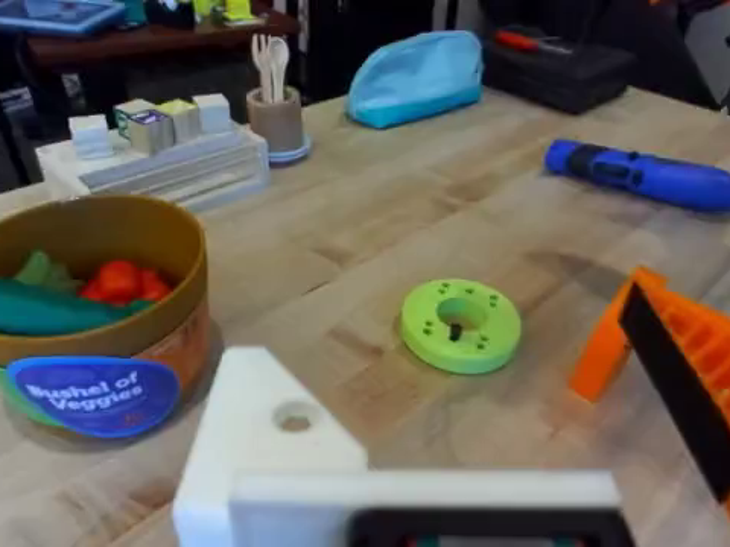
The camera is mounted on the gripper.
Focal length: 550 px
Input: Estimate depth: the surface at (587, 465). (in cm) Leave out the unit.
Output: 33.4
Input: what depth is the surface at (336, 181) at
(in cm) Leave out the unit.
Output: 60.2
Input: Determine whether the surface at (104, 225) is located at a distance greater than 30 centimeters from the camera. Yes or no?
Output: yes
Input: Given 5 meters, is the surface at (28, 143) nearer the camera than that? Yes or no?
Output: yes
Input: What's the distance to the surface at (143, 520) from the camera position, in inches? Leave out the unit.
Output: 11.5
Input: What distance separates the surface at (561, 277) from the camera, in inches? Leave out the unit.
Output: 19.0
